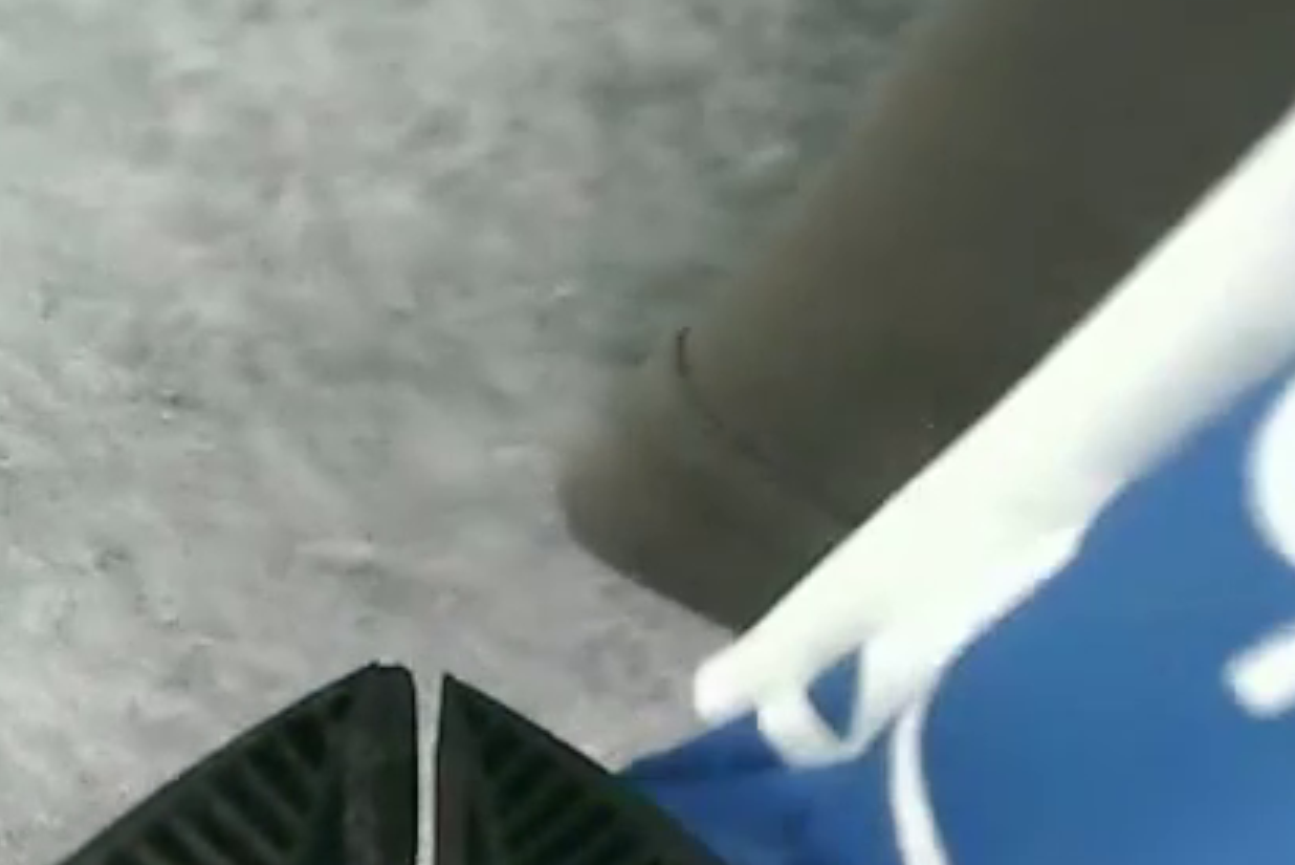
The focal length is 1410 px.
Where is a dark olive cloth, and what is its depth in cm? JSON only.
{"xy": [1045, 196], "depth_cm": 9.0}
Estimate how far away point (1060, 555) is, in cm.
9.4
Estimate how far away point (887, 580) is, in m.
0.10
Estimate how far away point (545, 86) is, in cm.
11.5
